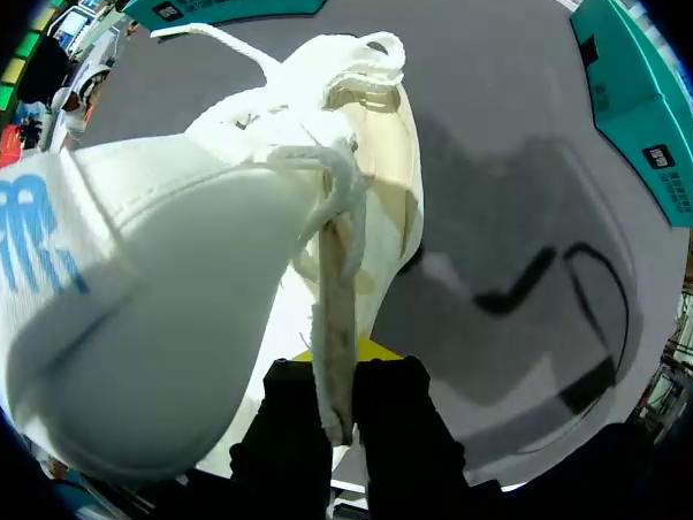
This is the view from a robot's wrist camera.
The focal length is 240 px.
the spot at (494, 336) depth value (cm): 21
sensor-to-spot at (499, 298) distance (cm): 20
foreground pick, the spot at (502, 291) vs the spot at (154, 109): spot at (502, 291)
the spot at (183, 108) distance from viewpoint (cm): 23
